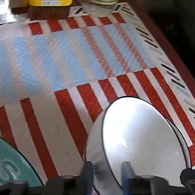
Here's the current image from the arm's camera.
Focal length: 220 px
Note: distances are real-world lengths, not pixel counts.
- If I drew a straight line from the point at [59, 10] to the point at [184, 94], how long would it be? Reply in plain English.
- Roughly 25.5 centimetres.
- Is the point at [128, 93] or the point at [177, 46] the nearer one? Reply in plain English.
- The point at [128, 93] is closer.
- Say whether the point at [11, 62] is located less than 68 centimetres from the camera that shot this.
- Yep
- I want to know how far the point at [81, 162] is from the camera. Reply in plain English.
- Depth: 24.9 centimetres.
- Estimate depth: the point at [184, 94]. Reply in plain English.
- It's about 35.0 centimetres away.
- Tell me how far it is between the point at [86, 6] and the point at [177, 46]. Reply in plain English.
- ~19.4 centimetres
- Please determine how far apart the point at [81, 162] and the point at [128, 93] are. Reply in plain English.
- Straight line: 12.6 centimetres.
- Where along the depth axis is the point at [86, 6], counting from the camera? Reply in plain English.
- Roughly 38.0 centimetres from the viewpoint.
